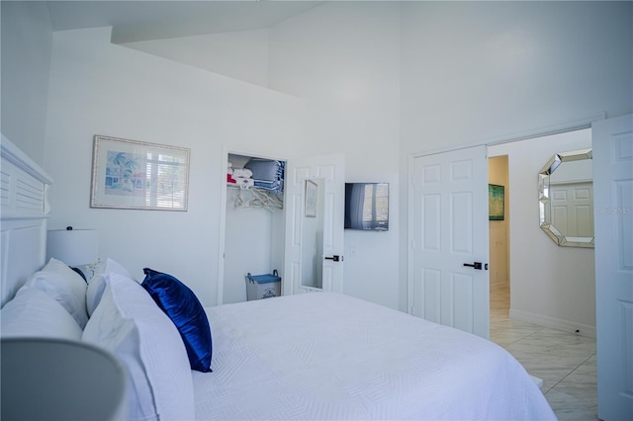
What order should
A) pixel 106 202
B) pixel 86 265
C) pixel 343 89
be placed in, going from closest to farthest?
1. pixel 86 265
2. pixel 106 202
3. pixel 343 89

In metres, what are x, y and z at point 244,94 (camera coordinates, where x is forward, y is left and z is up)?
(3.65, 0.89, 1.44)

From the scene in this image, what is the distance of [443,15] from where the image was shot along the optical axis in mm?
3316

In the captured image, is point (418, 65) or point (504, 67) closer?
point (504, 67)

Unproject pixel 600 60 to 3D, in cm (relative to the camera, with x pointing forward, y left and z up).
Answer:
(225, -217, 114)

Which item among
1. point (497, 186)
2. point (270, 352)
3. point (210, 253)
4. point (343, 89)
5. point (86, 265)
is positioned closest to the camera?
point (270, 352)

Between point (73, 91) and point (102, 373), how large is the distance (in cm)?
331

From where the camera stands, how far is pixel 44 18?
2.19 m

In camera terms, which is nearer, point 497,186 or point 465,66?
point 465,66

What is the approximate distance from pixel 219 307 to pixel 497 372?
168cm

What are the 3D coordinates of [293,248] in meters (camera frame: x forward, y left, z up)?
(3.80, 0.30, -0.49)

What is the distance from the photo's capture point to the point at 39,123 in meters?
2.28

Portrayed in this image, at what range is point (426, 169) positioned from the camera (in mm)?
3404

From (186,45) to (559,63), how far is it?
426 cm

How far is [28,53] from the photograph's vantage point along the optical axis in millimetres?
1876

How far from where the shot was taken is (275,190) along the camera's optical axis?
4188 millimetres

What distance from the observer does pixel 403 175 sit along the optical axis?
3.63 metres

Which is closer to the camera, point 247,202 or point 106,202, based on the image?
point 106,202

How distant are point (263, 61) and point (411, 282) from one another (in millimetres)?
4006

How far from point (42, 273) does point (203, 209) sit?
1953 mm

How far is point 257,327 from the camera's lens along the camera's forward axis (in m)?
1.70

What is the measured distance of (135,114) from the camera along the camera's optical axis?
9.61ft

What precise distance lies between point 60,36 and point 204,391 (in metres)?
3.24
